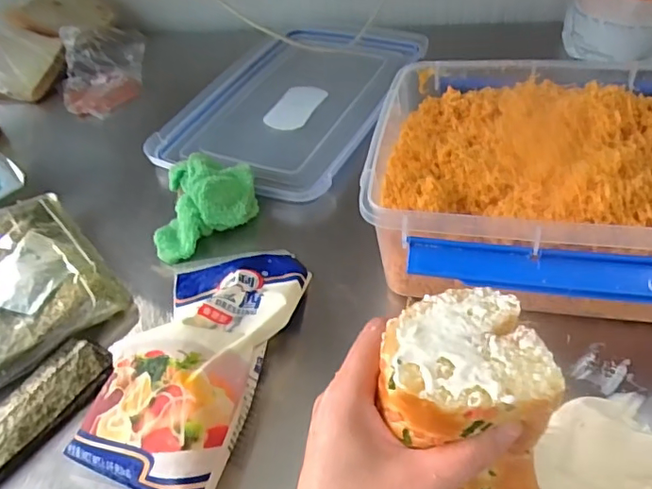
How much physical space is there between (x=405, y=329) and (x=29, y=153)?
0.846m

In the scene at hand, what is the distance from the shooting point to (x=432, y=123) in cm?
53.1

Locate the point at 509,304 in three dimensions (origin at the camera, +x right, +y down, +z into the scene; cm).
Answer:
(9.6, 3.1, 28.0)

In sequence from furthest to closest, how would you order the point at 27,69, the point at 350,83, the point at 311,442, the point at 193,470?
the point at 27,69, the point at 350,83, the point at 193,470, the point at 311,442

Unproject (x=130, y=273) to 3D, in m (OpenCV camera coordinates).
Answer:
(-0.192, 0.028, 0.551)

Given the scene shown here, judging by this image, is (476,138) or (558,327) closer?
(558,327)

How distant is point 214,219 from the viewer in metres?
0.565

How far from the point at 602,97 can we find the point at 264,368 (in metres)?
0.379

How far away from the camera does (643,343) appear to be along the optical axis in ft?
1.397

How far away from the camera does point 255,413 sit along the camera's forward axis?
17.33 inches

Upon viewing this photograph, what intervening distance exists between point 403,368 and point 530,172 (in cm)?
26.0

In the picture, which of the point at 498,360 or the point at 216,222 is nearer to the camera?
the point at 498,360

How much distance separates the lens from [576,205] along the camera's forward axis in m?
0.398

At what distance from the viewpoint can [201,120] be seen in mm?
736

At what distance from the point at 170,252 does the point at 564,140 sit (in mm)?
390

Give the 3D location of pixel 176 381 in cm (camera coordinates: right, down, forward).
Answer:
(-10.7, 9.9, 39.9)

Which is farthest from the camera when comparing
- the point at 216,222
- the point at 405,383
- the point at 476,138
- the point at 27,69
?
the point at 27,69

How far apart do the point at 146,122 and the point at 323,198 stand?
0.397 m

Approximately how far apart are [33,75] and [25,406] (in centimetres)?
59.4

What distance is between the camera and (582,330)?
439mm

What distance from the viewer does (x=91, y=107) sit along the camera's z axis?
31.62 inches

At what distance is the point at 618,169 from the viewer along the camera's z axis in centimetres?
42.2

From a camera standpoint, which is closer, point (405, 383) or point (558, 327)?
point (405, 383)
